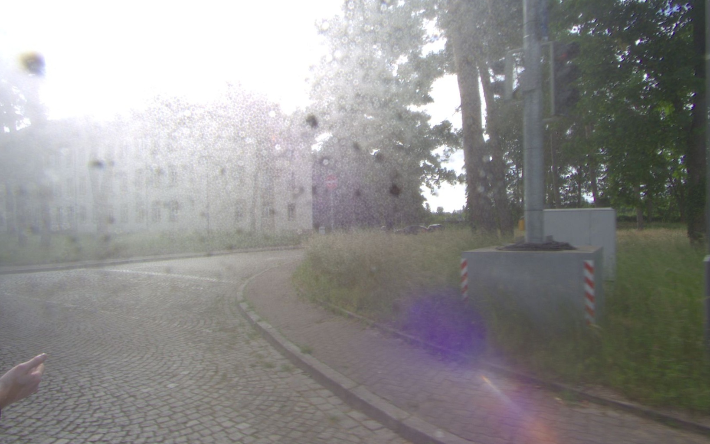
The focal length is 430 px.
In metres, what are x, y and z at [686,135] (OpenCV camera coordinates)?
(10.65, -2.68, 13.59)

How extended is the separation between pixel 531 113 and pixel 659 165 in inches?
542

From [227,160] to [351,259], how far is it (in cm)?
3820

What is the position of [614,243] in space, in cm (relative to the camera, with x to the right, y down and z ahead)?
(401, 31, 653)

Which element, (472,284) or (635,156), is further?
(635,156)

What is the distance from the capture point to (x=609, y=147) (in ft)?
51.0

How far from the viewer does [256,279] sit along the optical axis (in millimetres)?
12019

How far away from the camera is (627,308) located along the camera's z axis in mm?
5675

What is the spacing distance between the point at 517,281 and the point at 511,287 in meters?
0.09

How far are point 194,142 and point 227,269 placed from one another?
1227 inches

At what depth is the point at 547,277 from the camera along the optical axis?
4384 millimetres

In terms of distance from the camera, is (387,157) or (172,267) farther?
(387,157)

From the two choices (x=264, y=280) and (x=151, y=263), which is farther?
(x=151, y=263)

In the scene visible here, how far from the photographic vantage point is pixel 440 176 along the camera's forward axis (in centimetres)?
2141

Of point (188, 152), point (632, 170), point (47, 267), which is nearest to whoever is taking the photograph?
point (632, 170)

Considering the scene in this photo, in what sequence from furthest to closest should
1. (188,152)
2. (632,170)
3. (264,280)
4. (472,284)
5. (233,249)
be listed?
1. (188,152)
2. (233,249)
3. (632,170)
4. (264,280)
5. (472,284)

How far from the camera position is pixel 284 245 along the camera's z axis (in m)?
30.8

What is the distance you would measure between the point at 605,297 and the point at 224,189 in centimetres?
4186

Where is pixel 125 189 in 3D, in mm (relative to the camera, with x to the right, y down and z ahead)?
(-26281, -3555, 49084)

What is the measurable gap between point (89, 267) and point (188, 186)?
27.4 m

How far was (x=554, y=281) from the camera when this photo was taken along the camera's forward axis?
447 cm

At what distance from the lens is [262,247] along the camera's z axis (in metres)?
28.9

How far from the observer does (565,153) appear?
15.5 meters
